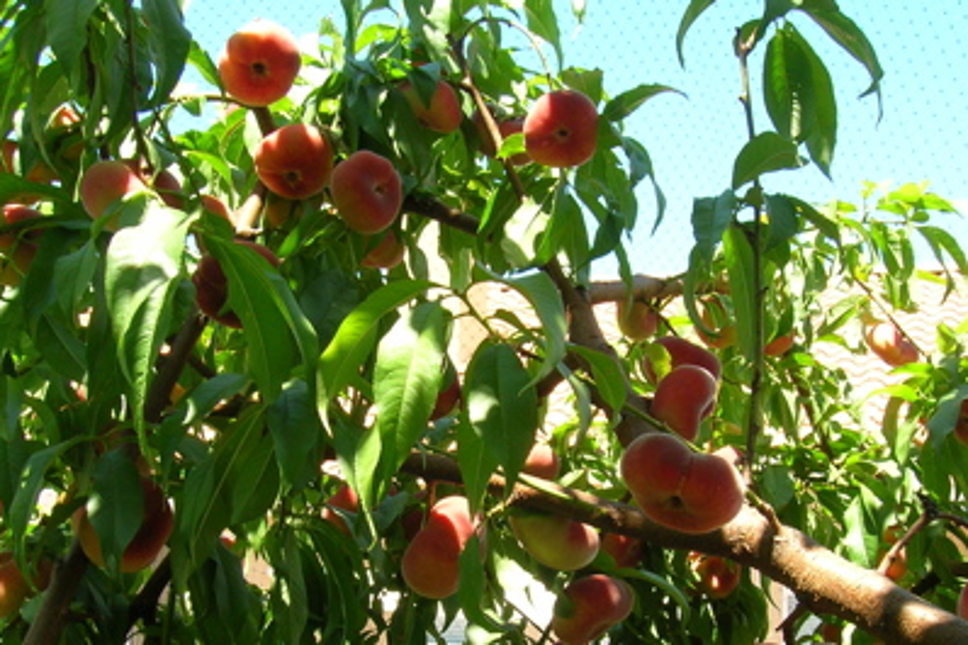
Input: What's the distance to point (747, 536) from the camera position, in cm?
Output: 132.1 cm or so.
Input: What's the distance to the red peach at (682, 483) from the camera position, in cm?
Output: 127.6 cm or so.
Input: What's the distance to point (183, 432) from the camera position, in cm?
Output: 125.0 cm or so.
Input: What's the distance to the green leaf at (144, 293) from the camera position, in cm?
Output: 108.8 cm or so.
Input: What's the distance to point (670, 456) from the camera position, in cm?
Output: 128.9 cm or so.
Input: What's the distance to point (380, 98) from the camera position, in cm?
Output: 145.1 cm or so.
